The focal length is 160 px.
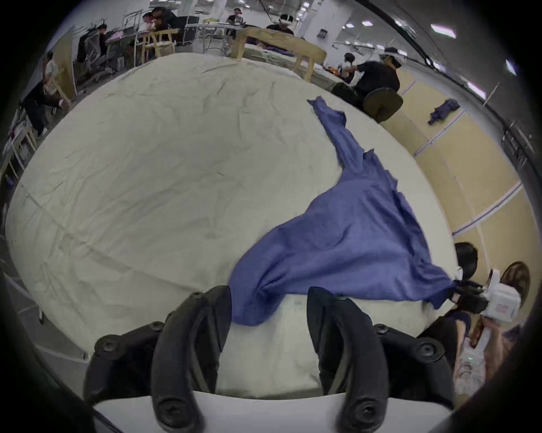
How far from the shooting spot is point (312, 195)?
0.243 m

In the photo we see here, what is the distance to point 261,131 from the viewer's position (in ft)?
0.896

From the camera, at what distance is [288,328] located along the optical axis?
149 millimetres

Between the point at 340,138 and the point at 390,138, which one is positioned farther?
the point at 390,138

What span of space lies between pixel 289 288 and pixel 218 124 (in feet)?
0.911

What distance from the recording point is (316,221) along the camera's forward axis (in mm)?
214

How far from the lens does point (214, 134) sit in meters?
0.230

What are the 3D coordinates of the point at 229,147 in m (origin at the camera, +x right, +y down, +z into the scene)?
(-0.065, -0.109, 0.228)

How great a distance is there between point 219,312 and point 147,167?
20.3 centimetres

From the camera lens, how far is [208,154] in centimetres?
20.8

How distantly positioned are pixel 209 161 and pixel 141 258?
0.151 meters

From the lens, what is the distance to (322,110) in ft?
1.351

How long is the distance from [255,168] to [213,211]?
0.092m

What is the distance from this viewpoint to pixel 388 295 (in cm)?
20.1

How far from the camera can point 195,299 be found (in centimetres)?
7.2

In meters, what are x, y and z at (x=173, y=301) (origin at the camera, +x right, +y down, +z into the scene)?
(-0.095, 0.082, 0.123)

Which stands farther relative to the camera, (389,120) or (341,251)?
(389,120)

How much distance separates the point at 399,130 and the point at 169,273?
2.536 m

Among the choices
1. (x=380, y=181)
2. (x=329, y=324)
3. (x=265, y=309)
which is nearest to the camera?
(x=329, y=324)

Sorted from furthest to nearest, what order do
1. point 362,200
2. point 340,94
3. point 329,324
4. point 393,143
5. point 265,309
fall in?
point 340,94
point 393,143
point 362,200
point 265,309
point 329,324

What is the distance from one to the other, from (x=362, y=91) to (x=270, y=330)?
178.2 cm

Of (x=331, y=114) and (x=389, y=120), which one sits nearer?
(x=331, y=114)

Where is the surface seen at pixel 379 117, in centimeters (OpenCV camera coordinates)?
(105.8, -97.8, 113.0)
